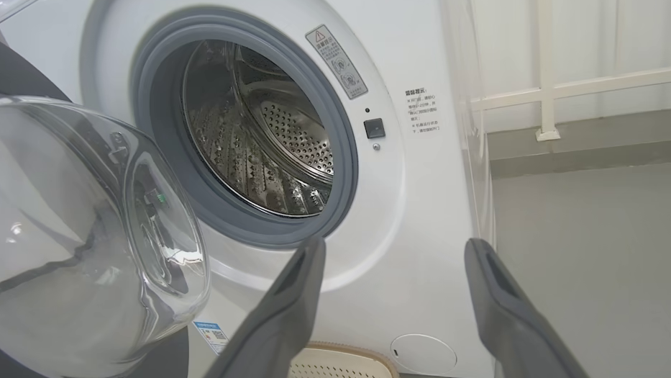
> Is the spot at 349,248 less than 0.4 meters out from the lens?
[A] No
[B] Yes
A
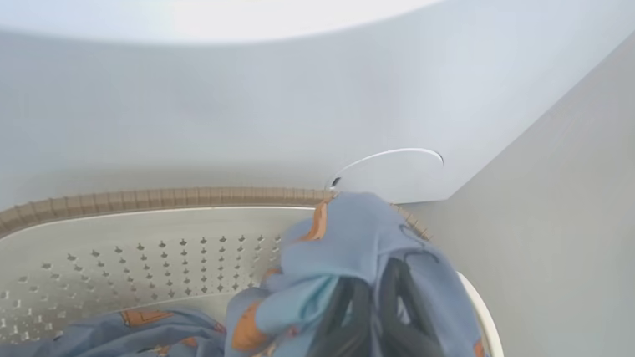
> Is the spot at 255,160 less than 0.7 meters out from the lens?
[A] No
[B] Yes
B
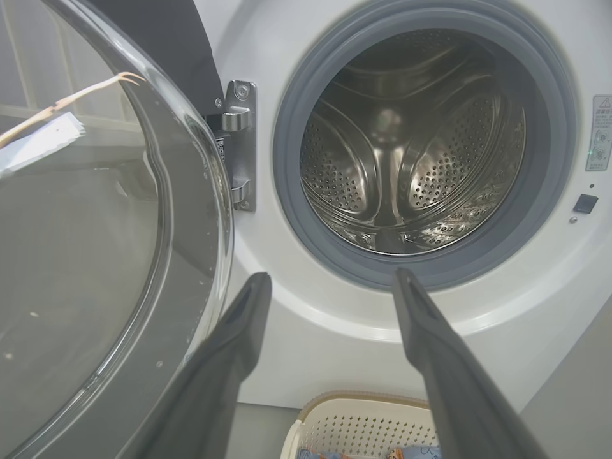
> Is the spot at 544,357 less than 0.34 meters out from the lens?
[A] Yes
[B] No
B
